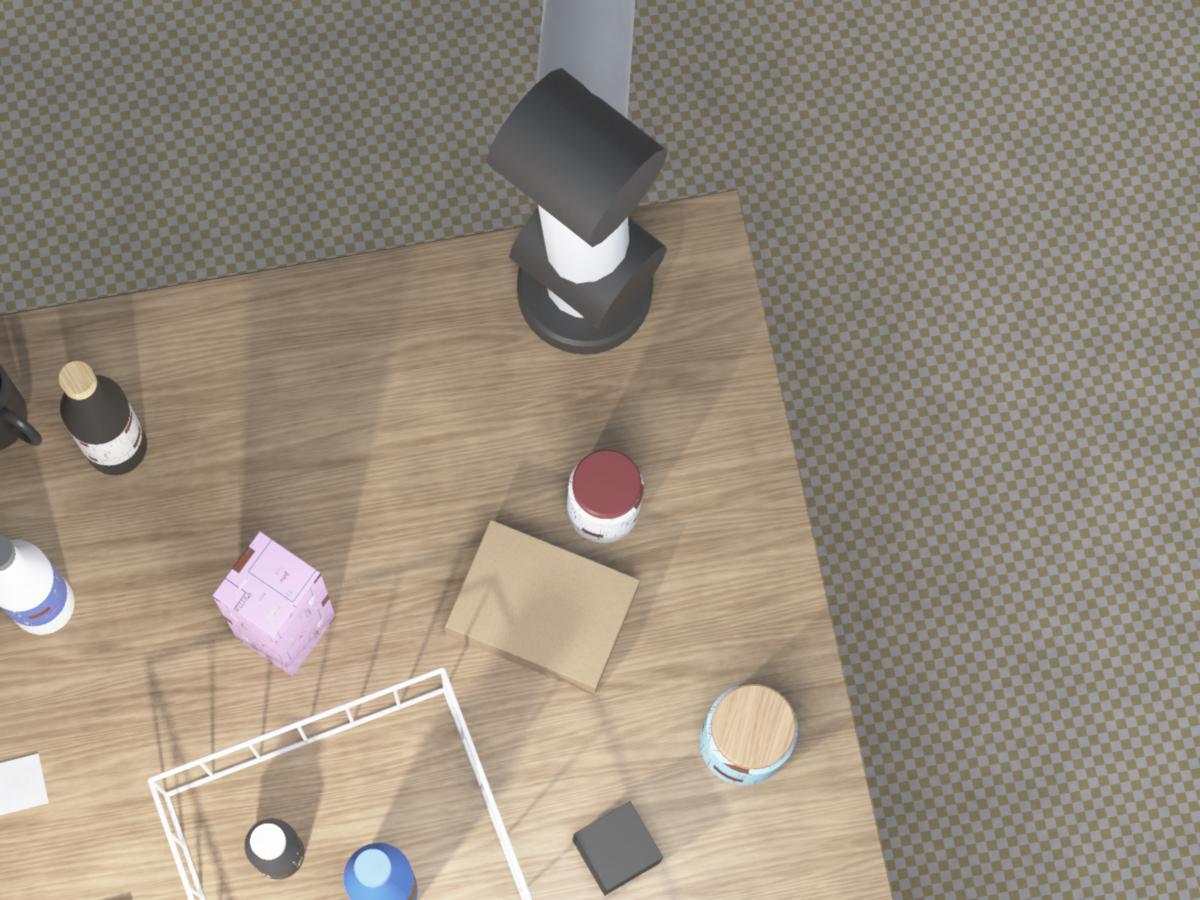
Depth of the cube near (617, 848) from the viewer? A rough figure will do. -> The depth at the cube near (617, 848) is 2.3 m.
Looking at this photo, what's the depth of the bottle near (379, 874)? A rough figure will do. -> The depth of the bottle near (379, 874) is 2.1 m.
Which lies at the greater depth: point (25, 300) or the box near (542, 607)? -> Of the pair point (25, 300) and the box near (542, 607), the one farther out is point (25, 300).
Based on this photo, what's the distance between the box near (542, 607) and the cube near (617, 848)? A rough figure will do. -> The distance of the box near (542, 607) from the cube near (617, 848) is about 0.2 m.
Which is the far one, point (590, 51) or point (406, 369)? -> Of the pair point (590, 51) and point (406, 369), the one farther out is point (406, 369).
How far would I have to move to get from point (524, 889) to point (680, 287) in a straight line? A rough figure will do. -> The segment joining point (524, 889) and point (680, 287) has a length of 0.6 m.
